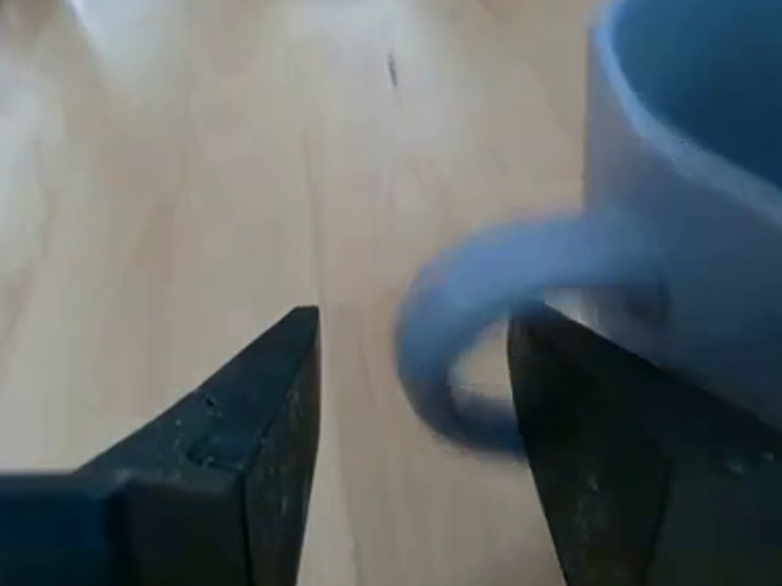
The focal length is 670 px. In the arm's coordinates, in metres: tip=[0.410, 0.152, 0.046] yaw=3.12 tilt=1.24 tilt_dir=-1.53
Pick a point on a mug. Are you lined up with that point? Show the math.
Mug: pixel (778, 252)
Going straight down, the gripper lands at: (449, 506)
Error right in the image ≈ 0.040 m
Error up in the image ≈ -0.024 m (measured parallel to the ground, though from here the point appears above the landing spot)
Image right, in the arm's axes = (cos(yaw), sin(yaw)) = (cos(3.12), sin(3.12)) = (-1.000, 0.022)
Image up, in the arm's axes = (-sin(yaw), cos(yaw)) = (-0.022, -1.000)
Move = error right × image right + error up × image up = 0.040 × (-1.000, 0.022) + (-0.024) × (-0.022, -1.000) = (-0.039, 0.025) m
New position = tip + move = (0.410, 0.152) + (-0.039, 0.025) = (0.371, 0.177) m
Length of the move = √((-0.039)² + 0.025²) = 0.046 m
Lined up (within 0.02 m)? 0.046 ≥ 0.02, so no
